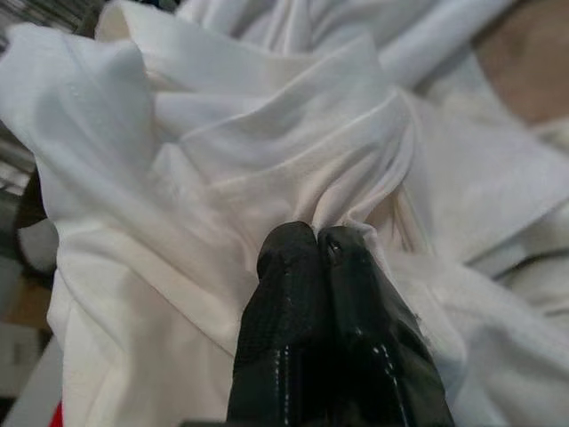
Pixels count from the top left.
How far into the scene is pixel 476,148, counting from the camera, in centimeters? 11.3 centimeters.
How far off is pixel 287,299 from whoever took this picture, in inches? 2.5 inches.
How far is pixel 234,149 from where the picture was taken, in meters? 0.105 meters.
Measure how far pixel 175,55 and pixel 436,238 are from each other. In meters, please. 0.096 meters.
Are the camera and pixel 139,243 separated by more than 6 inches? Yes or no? No.
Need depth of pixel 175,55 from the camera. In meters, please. 0.112 meters.
